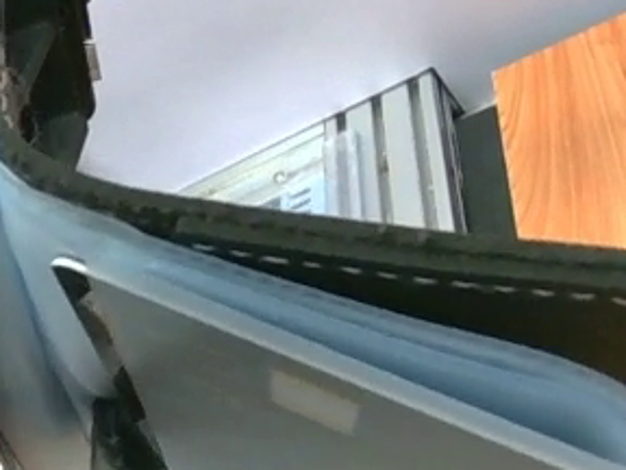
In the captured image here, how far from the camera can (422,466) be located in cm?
12.0

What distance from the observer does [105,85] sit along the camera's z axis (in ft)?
2.40

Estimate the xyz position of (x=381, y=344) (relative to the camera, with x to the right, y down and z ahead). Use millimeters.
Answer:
(7, 12, 110)

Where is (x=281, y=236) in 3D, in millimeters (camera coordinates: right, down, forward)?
(-4, 0, 111)

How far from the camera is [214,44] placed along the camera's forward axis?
70.9 cm

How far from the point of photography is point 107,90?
73.6 centimetres

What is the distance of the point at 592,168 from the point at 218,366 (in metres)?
0.53

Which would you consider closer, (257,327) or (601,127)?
(257,327)

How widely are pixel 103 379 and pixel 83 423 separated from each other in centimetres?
1.4

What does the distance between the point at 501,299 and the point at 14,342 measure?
62 mm

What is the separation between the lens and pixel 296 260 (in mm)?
109

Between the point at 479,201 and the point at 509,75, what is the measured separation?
0.10 m

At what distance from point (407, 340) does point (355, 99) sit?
656 mm

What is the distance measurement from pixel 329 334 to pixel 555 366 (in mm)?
24

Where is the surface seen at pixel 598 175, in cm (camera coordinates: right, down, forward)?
(16.0, -3.3, 60.5)

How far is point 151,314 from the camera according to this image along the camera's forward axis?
4.31 inches

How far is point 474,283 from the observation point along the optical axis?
10.5 cm

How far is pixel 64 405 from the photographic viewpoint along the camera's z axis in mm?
134

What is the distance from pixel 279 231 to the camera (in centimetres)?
10.7
